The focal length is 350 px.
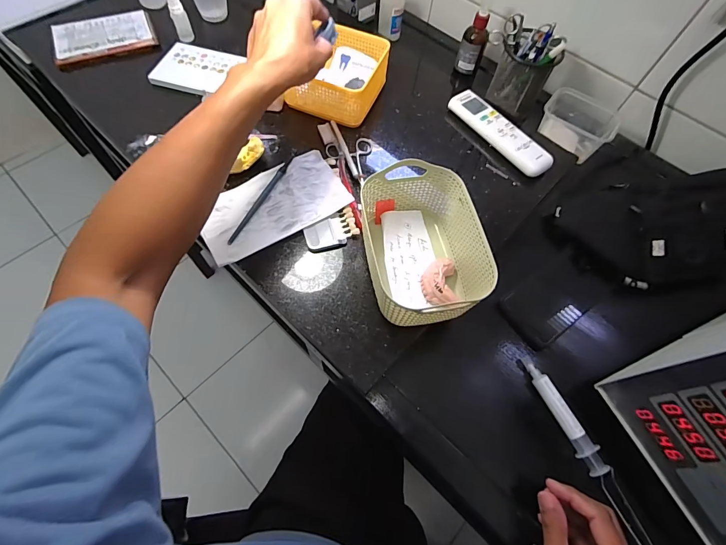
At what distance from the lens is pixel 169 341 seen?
45.93 inches

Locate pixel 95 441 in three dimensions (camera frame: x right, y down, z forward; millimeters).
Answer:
(-148, 93, 196)

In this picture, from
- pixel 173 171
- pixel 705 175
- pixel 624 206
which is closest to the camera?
pixel 173 171

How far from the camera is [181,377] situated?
1186 mm

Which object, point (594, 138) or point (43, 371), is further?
point (594, 138)

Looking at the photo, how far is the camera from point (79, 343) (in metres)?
0.220

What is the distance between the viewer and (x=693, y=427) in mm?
306

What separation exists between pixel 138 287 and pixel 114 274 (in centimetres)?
2.0

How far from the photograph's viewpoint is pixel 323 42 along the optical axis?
1.318 ft

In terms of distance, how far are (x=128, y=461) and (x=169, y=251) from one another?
0.528ft

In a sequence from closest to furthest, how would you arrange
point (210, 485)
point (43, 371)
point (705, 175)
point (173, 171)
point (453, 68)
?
1. point (43, 371)
2. point (173, 171)
3. point (705, 175)
4. point (453, 68)
5. point (210, 485)

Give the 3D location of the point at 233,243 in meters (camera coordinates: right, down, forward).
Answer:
(-0.160, -0.036, 0.437)

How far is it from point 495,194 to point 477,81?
296 millimetres

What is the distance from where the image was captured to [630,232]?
43.4cm

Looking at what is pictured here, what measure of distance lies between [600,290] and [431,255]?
0.244 metres

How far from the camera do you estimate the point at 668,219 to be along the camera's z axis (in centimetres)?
41.9

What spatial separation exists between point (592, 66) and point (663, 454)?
1.854ft

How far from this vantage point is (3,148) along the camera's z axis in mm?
1384

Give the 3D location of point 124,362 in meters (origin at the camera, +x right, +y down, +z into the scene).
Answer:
(-0.154, 0.058, 0.227)

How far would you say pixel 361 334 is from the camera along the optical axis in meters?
0.399

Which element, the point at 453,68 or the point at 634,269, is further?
the point at 453,68

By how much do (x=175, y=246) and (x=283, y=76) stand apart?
0.187 meters

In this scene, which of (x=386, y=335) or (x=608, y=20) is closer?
(x=386, y=335)
